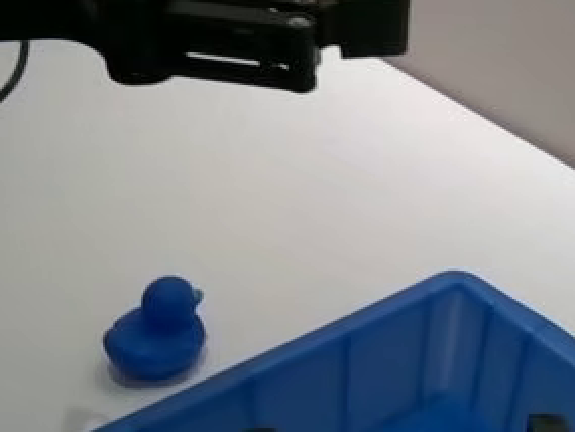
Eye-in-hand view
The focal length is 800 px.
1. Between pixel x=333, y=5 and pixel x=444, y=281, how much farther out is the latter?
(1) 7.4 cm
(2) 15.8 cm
2
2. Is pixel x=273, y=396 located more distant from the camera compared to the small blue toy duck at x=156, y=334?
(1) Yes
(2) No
2
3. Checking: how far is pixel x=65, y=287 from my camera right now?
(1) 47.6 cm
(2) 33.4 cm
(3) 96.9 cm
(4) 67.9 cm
1
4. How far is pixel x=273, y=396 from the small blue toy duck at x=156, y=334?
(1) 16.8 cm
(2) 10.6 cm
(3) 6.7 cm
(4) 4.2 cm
2
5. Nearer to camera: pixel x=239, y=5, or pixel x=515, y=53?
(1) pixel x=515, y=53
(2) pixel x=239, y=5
2
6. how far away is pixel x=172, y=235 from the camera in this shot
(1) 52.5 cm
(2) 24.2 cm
1
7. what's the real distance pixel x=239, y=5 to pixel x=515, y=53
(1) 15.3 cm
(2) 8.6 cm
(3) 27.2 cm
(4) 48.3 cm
4
